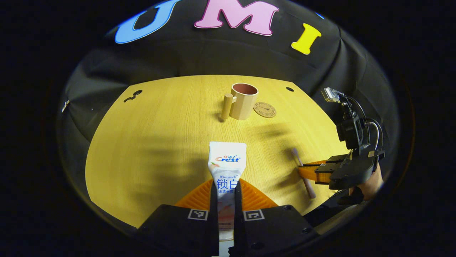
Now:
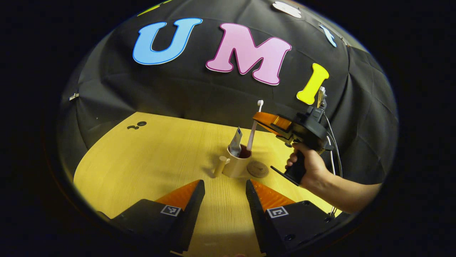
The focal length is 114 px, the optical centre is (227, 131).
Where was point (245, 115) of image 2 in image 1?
[241, 60]
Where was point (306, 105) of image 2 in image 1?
[303, 55]
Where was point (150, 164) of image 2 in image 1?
[154, 123]
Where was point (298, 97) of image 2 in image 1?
[293, 46]
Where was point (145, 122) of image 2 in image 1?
[141, 90]
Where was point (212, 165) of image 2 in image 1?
[218, 109]
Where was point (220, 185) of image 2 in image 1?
[230, 129]
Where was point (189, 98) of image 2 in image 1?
[181, 56]
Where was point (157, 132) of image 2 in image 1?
[156, 94]
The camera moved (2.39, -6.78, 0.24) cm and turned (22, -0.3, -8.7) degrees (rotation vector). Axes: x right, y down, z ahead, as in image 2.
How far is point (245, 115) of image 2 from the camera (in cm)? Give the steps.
Same point in image 1: (241, 60)
Lens distortion: too large to triangulate
Estimated depth: about 61.3 cm
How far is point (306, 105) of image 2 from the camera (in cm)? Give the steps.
Same point in image 1: (303, 55)
Lens distortion: too large to triangulate
Estimated depth: about 56.4 cm
